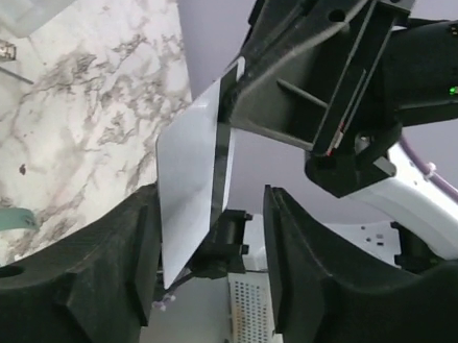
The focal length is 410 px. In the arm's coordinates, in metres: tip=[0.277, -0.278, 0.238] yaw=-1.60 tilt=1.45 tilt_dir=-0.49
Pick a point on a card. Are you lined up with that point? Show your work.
Card: at (188, 171)
Spot straight below the gripper: (191, 196)
Offset right in the picture ≈ -0.008 m
Offset up in the picture ≈ 0.009 m
Picture right, in the arm's axes = (cos(yaw), sin(yaw)) = (cos(-1.60), sin(-1.60)) = (-0.029, -1.000)
Picture up, in the arm's axes = (-sin(yaw), cos(yaw)) = (1.000, -0.029)
Move = offset right × picture right + offset up × picture up = -0.008 × (-0.029, -1.000) + 0.009 × (1.000, -0.029) = (0.009, 0.008) m
Target = tip + move = (0.277, -0.278) + (0.009, 0.008) = (0.286, -0.270) m
Length of the move = √(0.009² + 0.008²) = 0.012 m
Lined up (within 0.02 m)? 0.012 < 0.02, so yes
